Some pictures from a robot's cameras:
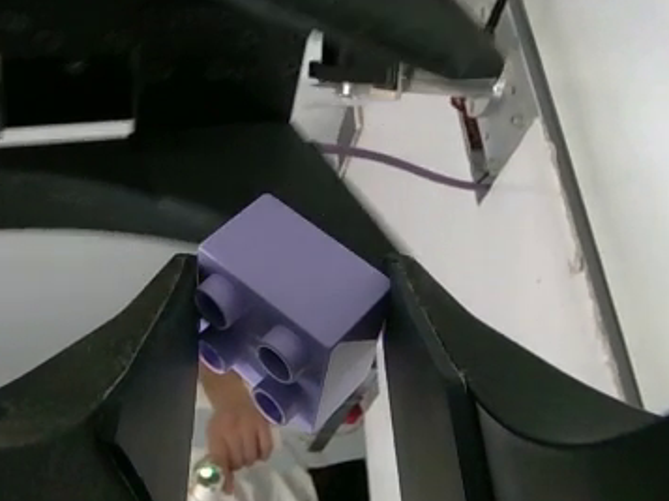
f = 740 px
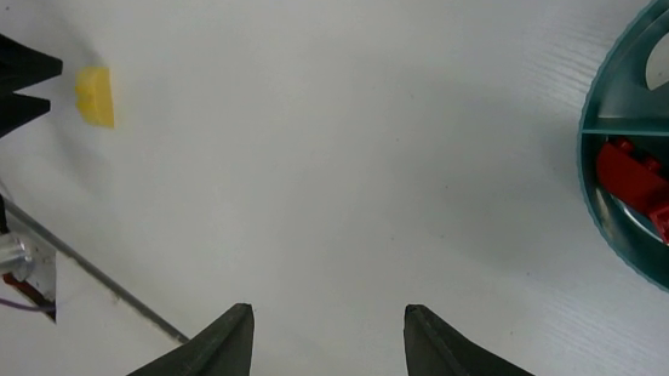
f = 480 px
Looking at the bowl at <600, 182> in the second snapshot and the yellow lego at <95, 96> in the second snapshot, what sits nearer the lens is the bowl.
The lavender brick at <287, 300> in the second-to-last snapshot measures 3.9 centimeters across.
